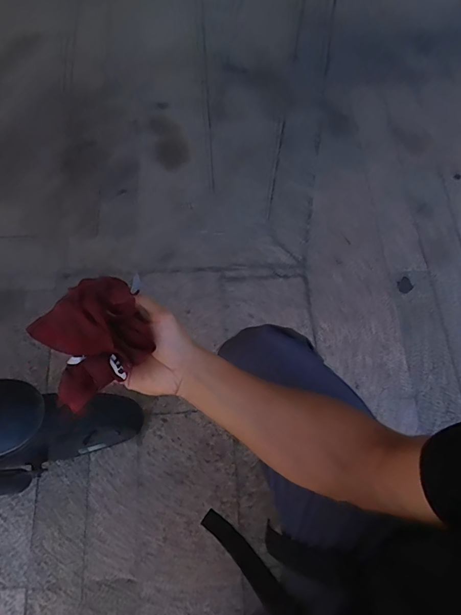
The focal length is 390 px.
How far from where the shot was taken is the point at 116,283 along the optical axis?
408 millimetres

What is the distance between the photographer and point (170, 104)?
3.342 ft

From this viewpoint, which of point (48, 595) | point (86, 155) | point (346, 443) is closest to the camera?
point (346, 443)

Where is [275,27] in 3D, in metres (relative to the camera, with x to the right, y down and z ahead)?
(0.128, -0.788, 1.089)

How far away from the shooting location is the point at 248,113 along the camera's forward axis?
1.006 m

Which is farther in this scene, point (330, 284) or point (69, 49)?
point (69, 49)

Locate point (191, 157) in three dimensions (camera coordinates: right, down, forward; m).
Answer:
(-0.100, -0.388, 1.001)

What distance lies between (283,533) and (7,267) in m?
0.800

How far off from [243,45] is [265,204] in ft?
1.563

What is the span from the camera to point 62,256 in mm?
892

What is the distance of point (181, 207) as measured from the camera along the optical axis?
0.943 meters

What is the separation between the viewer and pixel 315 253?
0.920 m

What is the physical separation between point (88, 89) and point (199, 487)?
101.0 centimetres

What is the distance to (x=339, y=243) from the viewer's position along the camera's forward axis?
0.931m

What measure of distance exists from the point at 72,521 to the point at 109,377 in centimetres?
53.5

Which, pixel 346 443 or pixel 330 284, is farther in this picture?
pixel 330 284

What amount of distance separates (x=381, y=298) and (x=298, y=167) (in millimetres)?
413

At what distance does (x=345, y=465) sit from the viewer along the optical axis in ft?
1.181

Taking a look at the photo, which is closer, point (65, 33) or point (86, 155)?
point (86, 155)

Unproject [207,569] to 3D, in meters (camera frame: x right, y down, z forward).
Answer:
(-0.043, 0.486, 0.716)

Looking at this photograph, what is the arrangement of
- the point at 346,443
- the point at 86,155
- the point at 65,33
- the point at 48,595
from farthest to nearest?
the point at 65,33 > the point at 86,155 > the point at 48,595 > the point at 346,443

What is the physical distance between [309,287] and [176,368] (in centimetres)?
56.7

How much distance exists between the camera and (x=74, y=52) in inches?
41.39
